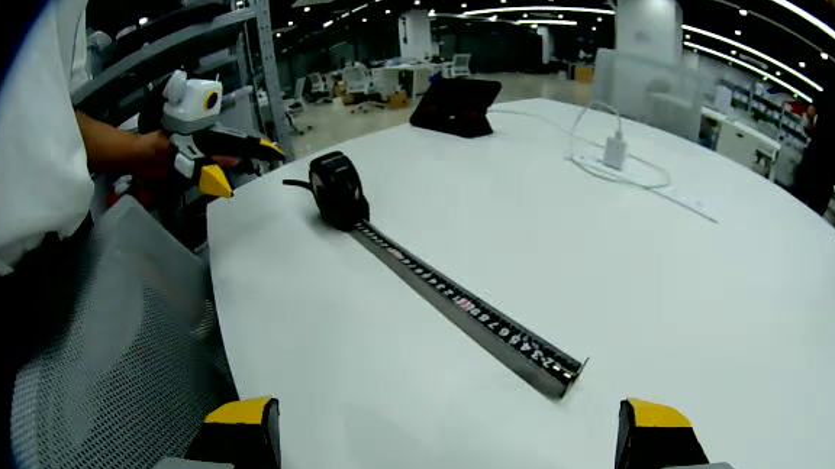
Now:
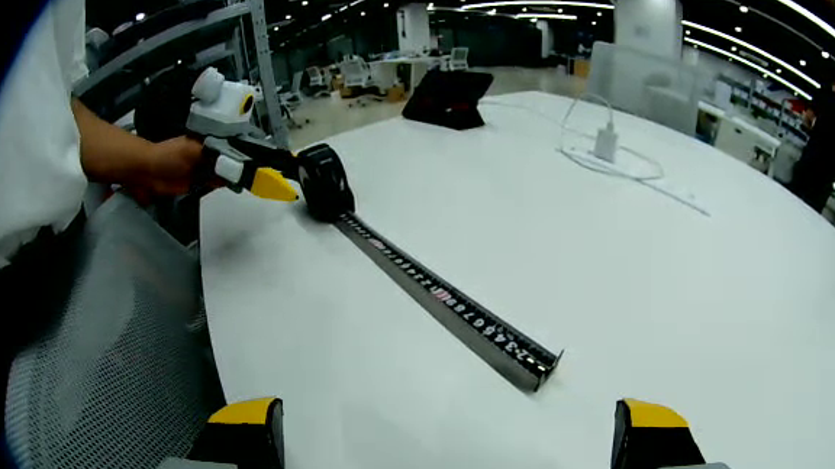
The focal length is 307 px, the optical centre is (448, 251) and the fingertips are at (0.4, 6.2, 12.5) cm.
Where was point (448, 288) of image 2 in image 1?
[471, 298]
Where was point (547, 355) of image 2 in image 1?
[572, 362]
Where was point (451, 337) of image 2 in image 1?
[475, 346]
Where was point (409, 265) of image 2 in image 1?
[430, 275]
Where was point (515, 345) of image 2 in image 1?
[540, 353]
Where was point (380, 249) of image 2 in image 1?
[399, 259]
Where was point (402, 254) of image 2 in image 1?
[421, 263]
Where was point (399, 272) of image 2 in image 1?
[420, 282]
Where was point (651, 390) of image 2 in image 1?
[665, 392]
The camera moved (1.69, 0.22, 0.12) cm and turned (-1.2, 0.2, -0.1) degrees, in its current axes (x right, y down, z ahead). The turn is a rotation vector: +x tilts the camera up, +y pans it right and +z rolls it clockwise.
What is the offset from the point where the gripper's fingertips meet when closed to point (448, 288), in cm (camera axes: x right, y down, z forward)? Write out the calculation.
In image 1: (471, 298)
Lens distortion: small
Without the rotation = (471, 298) rotated by (1.2, -0.2, 0.1) degrees = (470, 291)
Disparity in x = 470 − 448 = 22 px
Pixels from centre = 470 − 448 = 22 px
Depth = (focal length × move right − pixels from centre × move ahead) ÷ disparity = (307 × 1.69 − 22 × 0.12) ÷ 22 = (518.83 − 2.64) ÷ 22 = 516.19 ÷ 22 = 23.5 cm
Right of the camera = (x − centre x) × depth ÷ focal length = (448 − 448) × 23.5 ÷ 307 = 0.0 cm
Down from the camera = (y − centre y) × depth ÷ focal length = (288 − 251) × 23.5 ÷ 307 = 2.8 cm
Offset = (right, down, depth) − fingertips = (0.0, 2.8, 23.5) − (0.4, 6.2, 12.5) = (-0.4, -3.4, 11.0) cm
Between the fingers? no
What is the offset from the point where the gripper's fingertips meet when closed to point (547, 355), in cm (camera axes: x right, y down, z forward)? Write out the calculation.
In image 1: (572, 362)
Lens distortion: too large to triangulate
Depth ≈ 18.6 cm
Right of the camera ≈ 6.5 cm
Down from the camera ≈ 6.8 cm
Offset = (right, down, depth) − fingertips = (6.5, 6.8, 18.6) − (0.4, 6.2, 12.5) = (6.1, 0.6, 6.1) cm
Between the fingers? no
